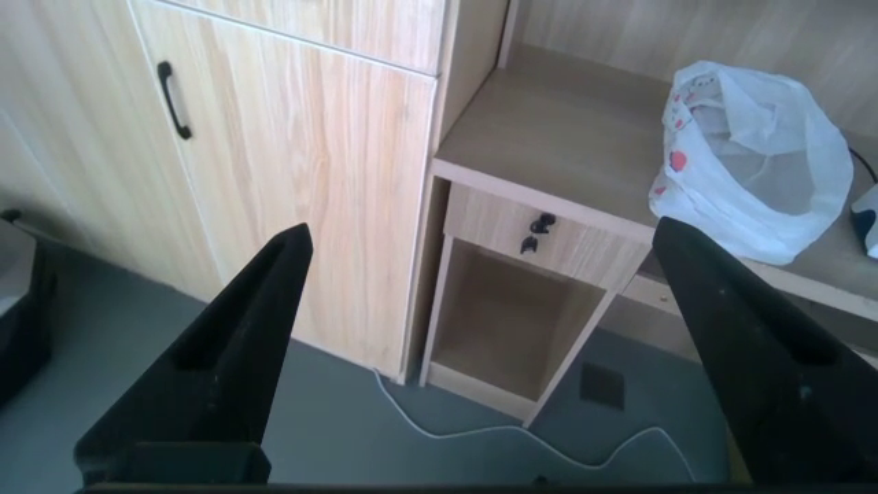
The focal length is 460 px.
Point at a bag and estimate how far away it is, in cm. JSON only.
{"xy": [755, 177], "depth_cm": 63.5}
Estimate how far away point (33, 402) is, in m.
0.918
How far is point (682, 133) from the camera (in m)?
0.533
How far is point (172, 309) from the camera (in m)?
1.074
